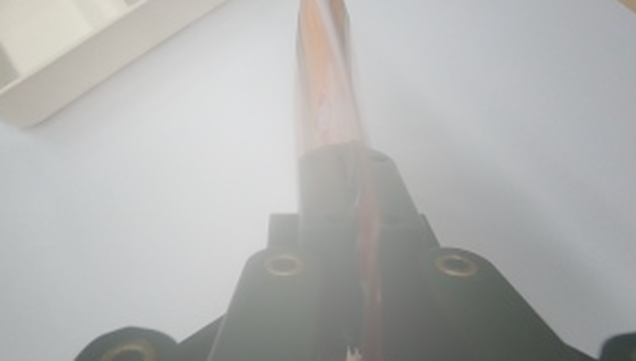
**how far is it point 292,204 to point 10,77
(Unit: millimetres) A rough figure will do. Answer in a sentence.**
In the real scene, point 292,204 and point 10,77 are separated by 216 millimeters, point to point.

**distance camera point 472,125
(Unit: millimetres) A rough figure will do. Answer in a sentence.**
From the viewpoint of this photo, point 472,125 is 304 millimeters away.

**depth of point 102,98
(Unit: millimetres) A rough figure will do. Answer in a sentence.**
From the viewpoint of this photo, point 102,98 is 317 millimeters away.

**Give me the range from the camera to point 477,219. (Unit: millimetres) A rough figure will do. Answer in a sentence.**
Point 477,219 is at a depth of 285 millimeters.

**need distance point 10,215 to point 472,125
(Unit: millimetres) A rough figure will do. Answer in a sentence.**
The straight-line distance between point 10,215 and point 472,125 is 290 millimeters.

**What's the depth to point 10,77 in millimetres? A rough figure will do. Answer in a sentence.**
Along the camera's viewing axis, point 10,77 is 322 millimeters out.

